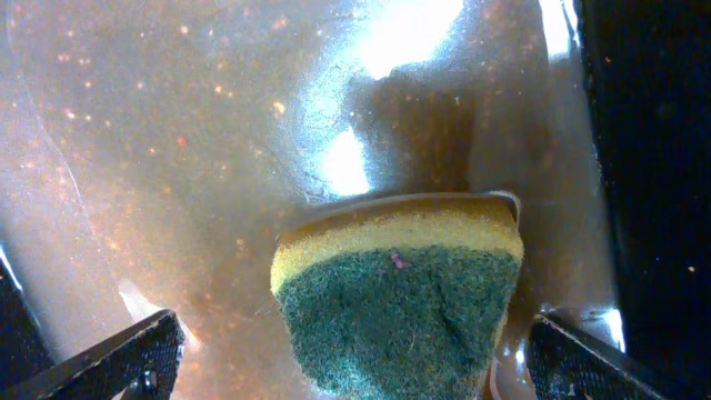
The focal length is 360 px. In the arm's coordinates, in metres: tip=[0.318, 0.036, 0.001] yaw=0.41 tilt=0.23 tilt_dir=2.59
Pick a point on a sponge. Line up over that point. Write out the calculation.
Sponge: at (396, 271)
Spot straight below the gripper: (351, 330)
Offset right in the picture ~ 0.012 m
Offset up in the picture ~ 0.024 m
Picture right, in the arm's axes = (cos(yaw), sin(yaw)) = (cos(0.41), sin(0.41)) = (0.917, 0.399)
Picture up, in the arm's axes = (-sin(yaw), cos(yaw)) = (-0.399, 0.917)
Move = offset right * picture right + offset up * picture up = 0.012 * (0.917, 0.399) + 0.024 * (-0.399, 0.917) = (0.001, 0.027) m
Target = tip + move = (0.318, 0.036) + (0.001, 0.027) = (0.319, 0.063) m
Distance to move = sqrt(0.001**2 + 0.027**2) = 0.027 m
Lined up before moving (within 0.02 m)? 0.027 >= 0.02, so no
